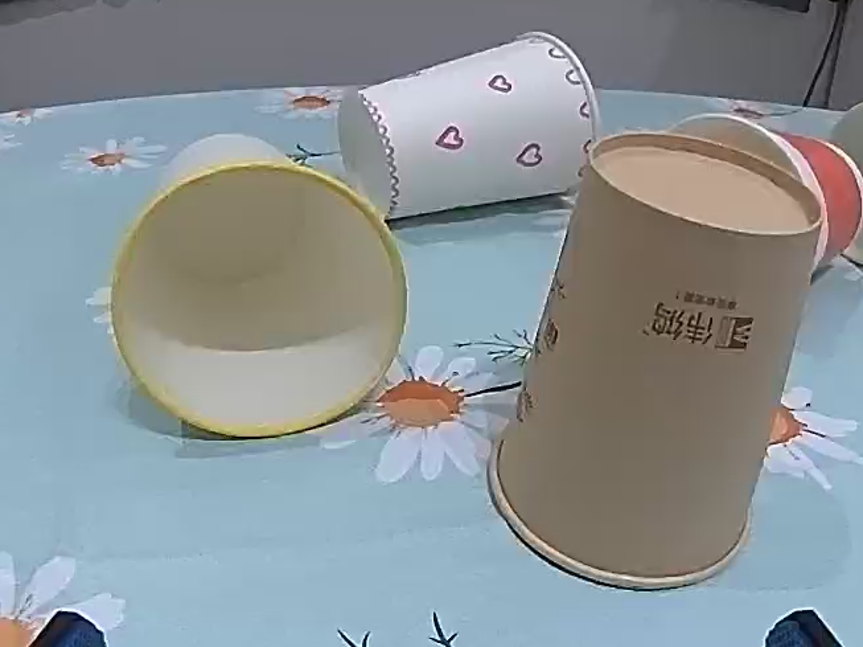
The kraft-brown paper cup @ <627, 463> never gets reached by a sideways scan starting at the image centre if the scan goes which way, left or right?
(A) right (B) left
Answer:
(B)
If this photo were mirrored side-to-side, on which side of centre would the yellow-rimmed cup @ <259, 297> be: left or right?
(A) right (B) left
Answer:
(A)
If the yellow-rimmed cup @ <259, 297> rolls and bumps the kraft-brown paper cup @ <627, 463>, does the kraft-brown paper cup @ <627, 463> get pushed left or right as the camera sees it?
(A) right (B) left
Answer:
(A)
